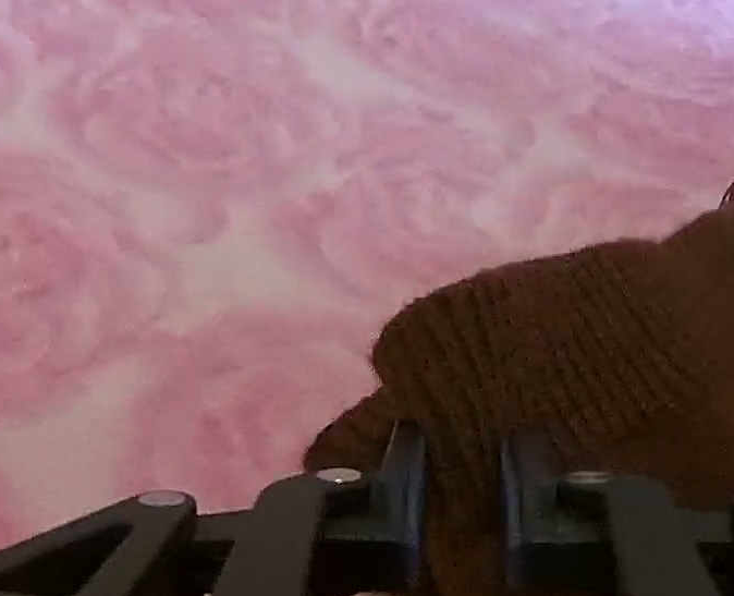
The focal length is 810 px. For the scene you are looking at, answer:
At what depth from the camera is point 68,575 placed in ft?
0.279

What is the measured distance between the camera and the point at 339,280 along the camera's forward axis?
0.273 meters

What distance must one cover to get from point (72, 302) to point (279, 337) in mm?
68

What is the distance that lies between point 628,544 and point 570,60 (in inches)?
15.06

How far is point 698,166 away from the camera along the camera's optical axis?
0.356 metres

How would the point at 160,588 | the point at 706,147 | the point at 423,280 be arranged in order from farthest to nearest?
1. the point at 706,147
2. the point at 423,280
3. the point at 160,588

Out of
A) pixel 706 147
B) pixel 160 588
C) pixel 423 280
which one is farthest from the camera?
pixel 706 147

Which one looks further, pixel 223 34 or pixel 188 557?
pixel 223 34

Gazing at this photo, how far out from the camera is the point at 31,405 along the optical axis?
218mm

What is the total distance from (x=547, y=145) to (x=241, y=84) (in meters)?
0.141

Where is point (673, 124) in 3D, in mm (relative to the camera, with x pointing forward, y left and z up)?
(386, -154, 87)

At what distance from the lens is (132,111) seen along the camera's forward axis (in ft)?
1.086

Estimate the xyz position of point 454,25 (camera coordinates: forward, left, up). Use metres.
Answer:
(0.437, -0.047, 0.152)

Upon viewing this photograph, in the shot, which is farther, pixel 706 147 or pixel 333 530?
pixel 706 147

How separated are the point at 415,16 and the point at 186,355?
0.275 meters

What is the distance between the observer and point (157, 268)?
26.6 centimetres

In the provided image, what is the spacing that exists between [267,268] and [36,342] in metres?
0.081

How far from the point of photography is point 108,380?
0.752ft

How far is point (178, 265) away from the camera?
26.9cm

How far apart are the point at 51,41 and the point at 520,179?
234 mm

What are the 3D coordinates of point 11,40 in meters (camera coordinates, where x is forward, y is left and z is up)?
(0.361, 0.178, 0.122)

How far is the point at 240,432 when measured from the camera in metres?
0.222

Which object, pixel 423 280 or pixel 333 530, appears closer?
pixel 333 530
